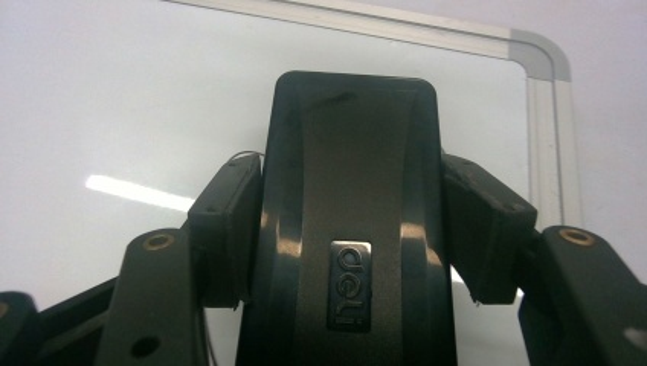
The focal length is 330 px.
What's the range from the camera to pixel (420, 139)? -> about 0.088m
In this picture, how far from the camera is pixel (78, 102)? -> about 0.137m
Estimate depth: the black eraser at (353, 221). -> about 0.079m
